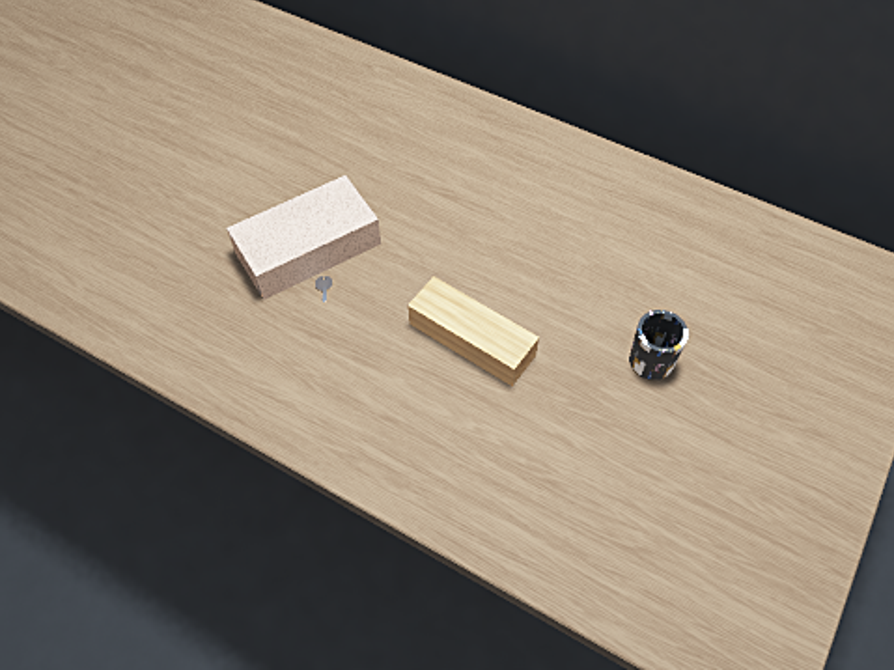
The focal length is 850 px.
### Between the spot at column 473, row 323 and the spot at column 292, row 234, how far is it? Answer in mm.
265 mm

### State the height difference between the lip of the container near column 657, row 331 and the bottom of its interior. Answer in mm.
67 mm

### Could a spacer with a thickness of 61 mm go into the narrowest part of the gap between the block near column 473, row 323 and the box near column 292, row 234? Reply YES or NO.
YES

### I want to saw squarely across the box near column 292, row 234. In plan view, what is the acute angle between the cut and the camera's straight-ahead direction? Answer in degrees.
32°

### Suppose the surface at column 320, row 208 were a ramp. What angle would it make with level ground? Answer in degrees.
0°

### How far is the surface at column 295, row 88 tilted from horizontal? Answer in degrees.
0°

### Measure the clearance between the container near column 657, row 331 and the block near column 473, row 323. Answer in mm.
113 mm

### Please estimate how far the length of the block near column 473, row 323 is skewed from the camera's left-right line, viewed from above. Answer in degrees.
36°

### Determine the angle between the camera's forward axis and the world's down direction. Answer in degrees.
32°

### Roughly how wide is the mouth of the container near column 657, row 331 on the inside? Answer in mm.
49 mm

